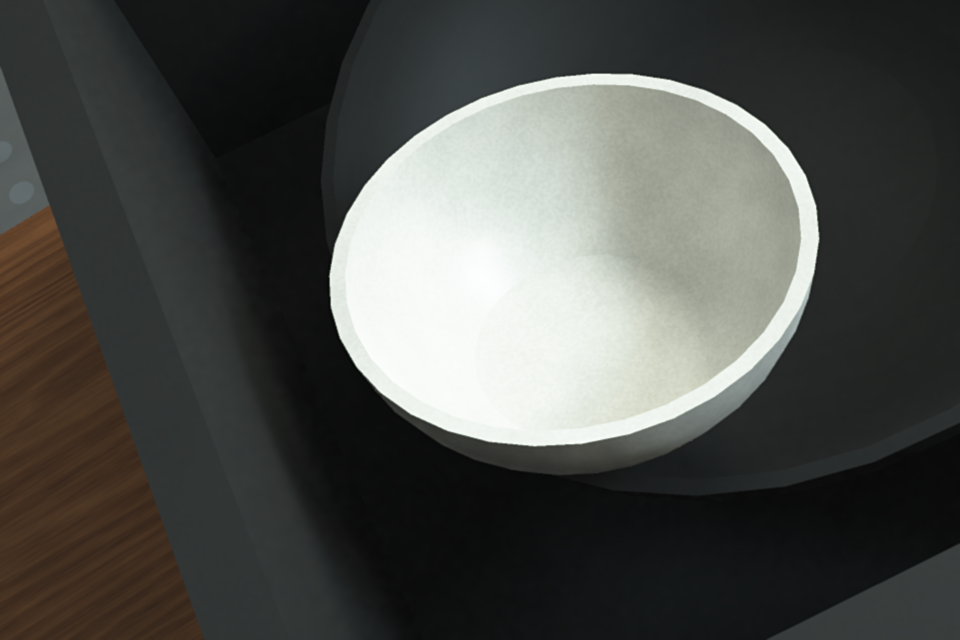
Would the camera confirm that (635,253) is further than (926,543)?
No

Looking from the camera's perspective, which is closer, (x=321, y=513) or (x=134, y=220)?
(x=134, y=220)

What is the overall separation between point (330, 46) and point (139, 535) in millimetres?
147

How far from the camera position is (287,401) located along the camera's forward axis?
34.4cm

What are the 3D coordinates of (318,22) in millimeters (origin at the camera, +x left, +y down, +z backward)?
(45, -83, -429)

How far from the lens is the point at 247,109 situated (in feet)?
1.466

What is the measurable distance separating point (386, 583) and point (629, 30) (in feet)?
0.478

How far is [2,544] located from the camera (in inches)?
16.54

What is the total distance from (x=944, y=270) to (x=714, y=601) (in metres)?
0.102

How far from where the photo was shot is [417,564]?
392 mm

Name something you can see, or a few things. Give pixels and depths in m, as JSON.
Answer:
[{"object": "bowl", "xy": [576, 271], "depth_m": 0.317}]

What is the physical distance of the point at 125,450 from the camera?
0.425 m

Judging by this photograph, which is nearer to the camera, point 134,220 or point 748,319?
point 134,220

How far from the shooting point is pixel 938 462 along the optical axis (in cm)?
37.9

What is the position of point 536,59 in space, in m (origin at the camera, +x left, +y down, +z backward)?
(-0.014, -0.063, -0.375)

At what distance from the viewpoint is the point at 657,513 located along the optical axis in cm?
38.6

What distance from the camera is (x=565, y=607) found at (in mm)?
380

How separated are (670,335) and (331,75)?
7.25 inches
